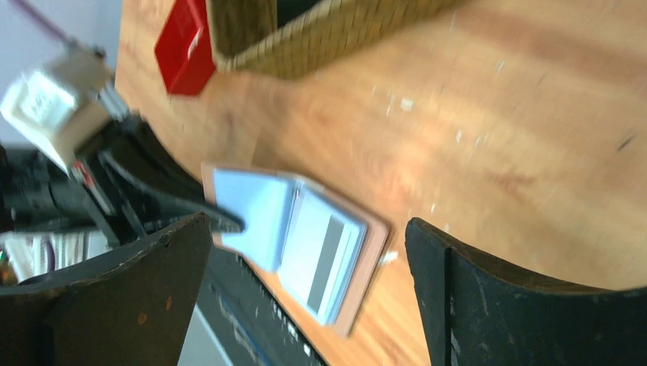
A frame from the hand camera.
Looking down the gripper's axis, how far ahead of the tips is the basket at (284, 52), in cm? 12.0 centimetres
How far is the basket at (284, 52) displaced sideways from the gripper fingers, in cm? left by 1.8 centimetres
